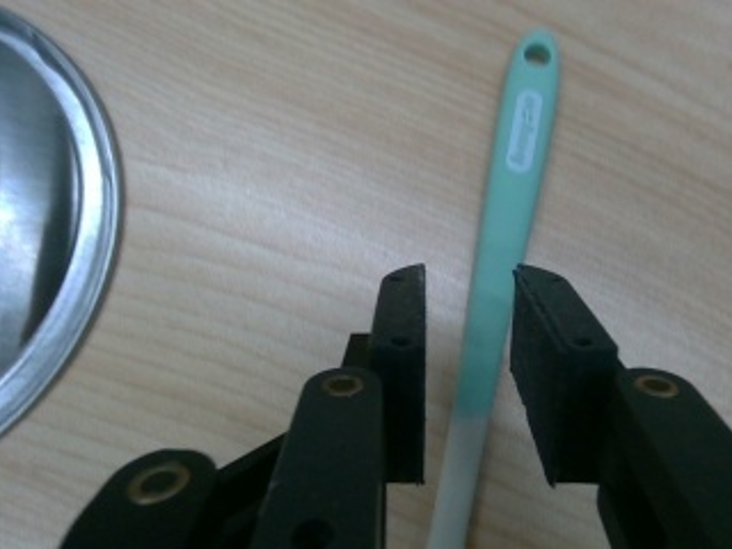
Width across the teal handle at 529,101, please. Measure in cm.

1.2 centimeters

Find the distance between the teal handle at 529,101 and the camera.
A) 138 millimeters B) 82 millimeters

A)

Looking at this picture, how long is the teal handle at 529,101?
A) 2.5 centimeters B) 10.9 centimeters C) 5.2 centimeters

B)

